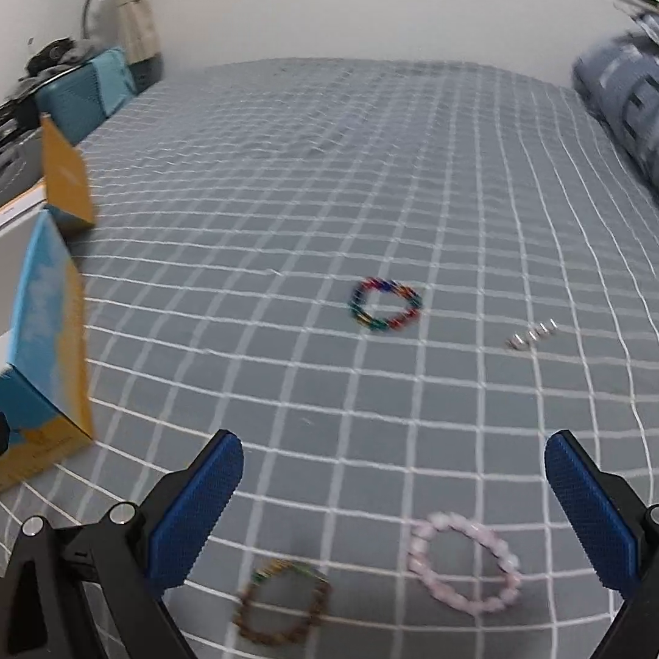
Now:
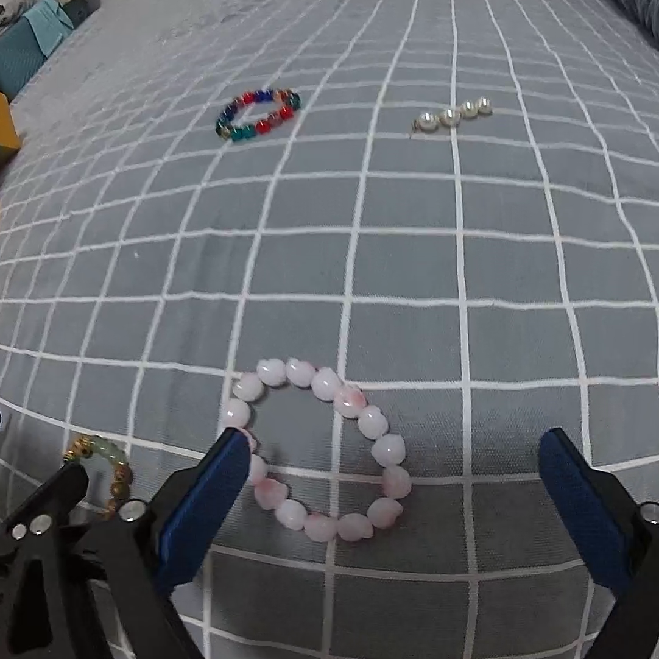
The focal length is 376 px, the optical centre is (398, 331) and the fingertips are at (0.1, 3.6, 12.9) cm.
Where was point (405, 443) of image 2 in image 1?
[518, 558]
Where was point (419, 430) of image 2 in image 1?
[524, 551]
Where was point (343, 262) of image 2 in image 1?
[474, 451]
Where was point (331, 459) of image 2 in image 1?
[475, 569]
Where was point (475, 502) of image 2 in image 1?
[555, 586]
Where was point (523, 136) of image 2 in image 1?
[577, 352]
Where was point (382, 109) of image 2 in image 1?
[484, 323]
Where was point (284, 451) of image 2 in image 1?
[449, 567]
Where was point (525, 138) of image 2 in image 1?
[578, 355]
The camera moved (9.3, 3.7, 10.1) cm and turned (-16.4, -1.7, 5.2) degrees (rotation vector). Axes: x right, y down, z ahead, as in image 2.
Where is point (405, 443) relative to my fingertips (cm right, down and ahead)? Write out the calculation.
Same point in image 1: (518, 558)
Lens distortion: too large to triangulate
Depth by eye ~ 13.5 cm
Right of the camera ~ 0.3 cm
Down from the camera ~ 4.2 cm
Offset = (right, down, depth) - fingertips = (0.3, 4.2, 13.5) - (0.1, 3.6, 12.9) = (0.2, 0.6, 0.6) cm
Would the fingertips close on that exact spot? yes
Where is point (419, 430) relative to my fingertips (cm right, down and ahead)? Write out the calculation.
Same point in image 1: (524, 551)
Lens distortion: too large to triangulate
Depth by eye ~ 13.7 cm
Right of the camera = (x - centre x) * depth / focal length = (419 - 398) * 13.7 / 376 = 0.8 cm
Down from the camera = (y - centre y) * depth / focal length = (430 - 331) * 13.7 / 376 = 3.6 cm
Offset = (right, down, depth) - fingertips = (0.8, 3.6, 13.7) - (0.1, 3.6, 12.9) = (0.7, 0.0, 0.8) cm
Would the fingertips close on that exact spot? maybe
